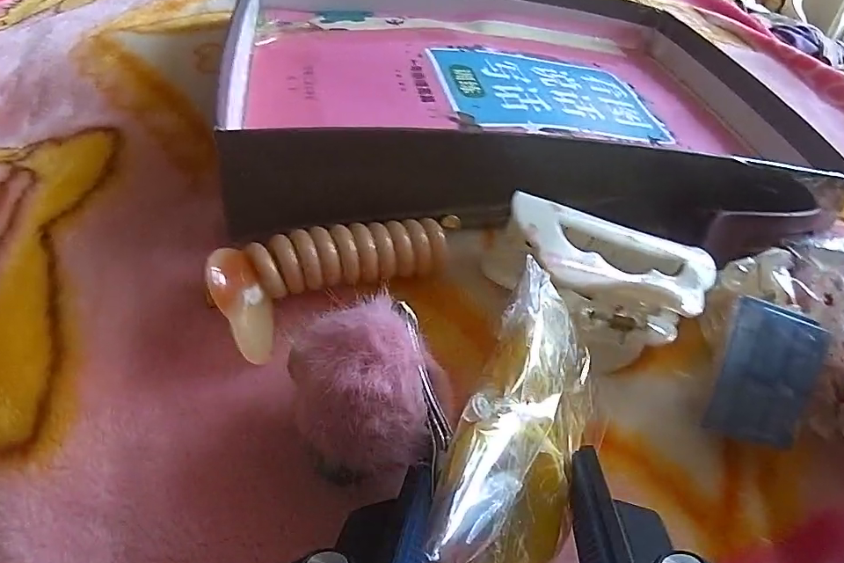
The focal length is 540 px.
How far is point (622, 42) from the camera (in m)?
0.363
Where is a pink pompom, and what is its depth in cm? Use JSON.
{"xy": [352, 363], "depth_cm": 10.6}
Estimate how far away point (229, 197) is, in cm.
13.8
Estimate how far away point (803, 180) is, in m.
0.214
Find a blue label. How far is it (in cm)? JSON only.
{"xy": [499, 89], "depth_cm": 24.9}
